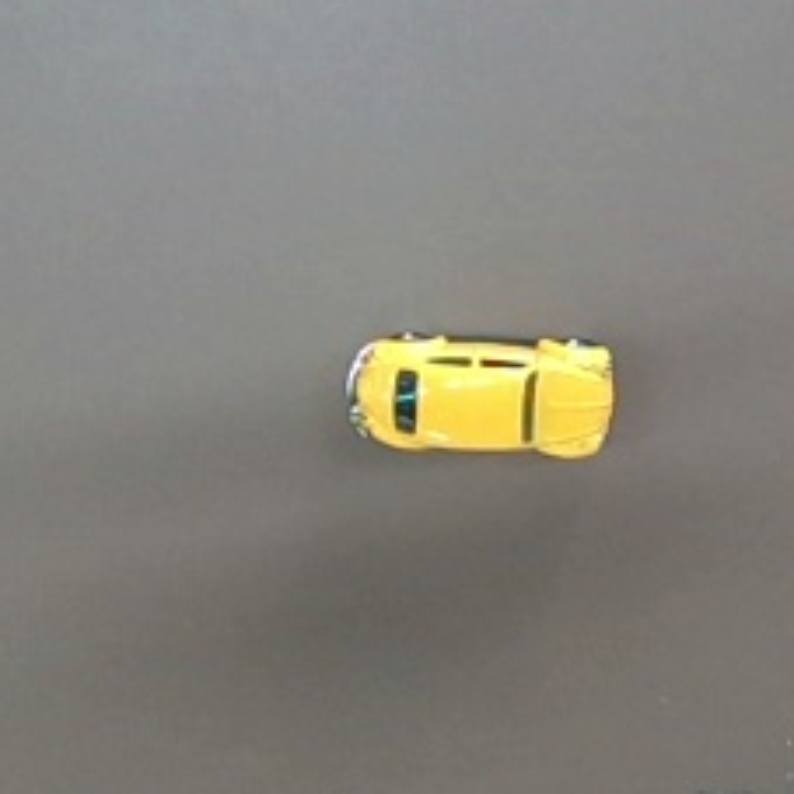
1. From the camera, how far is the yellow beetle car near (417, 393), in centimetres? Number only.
54.9
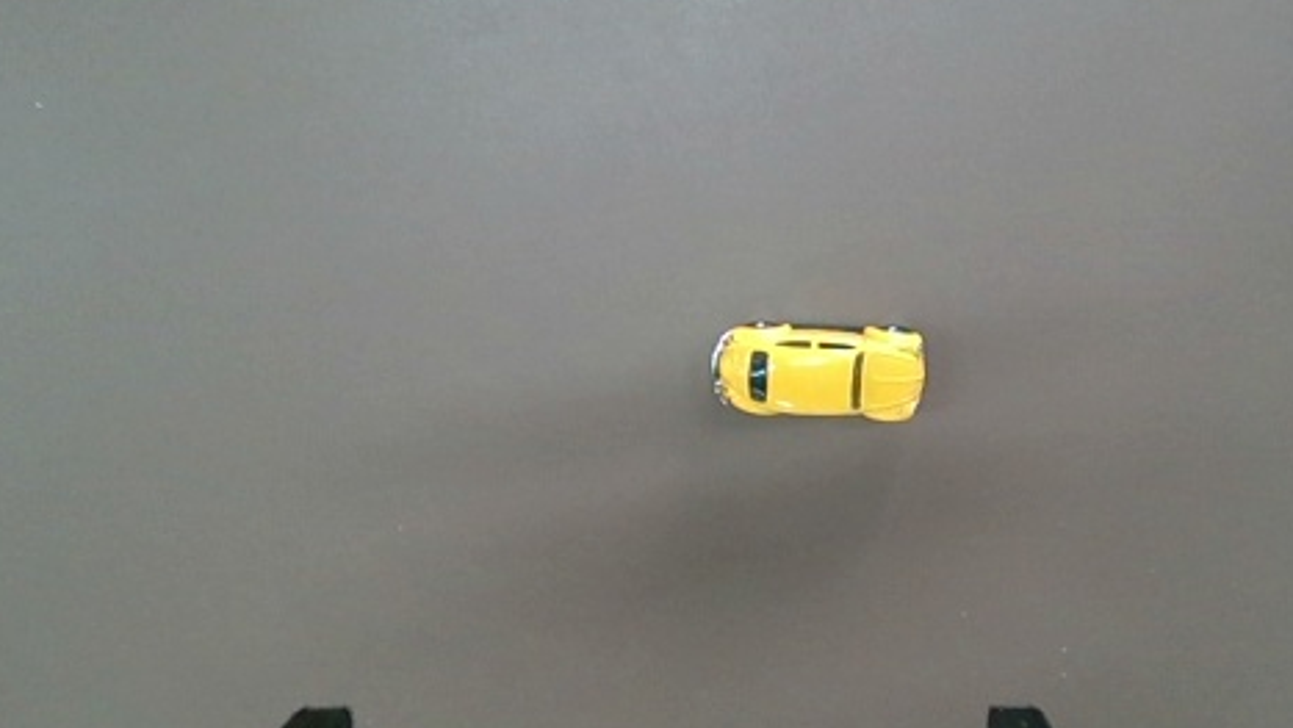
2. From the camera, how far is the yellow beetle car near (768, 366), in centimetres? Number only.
54.4
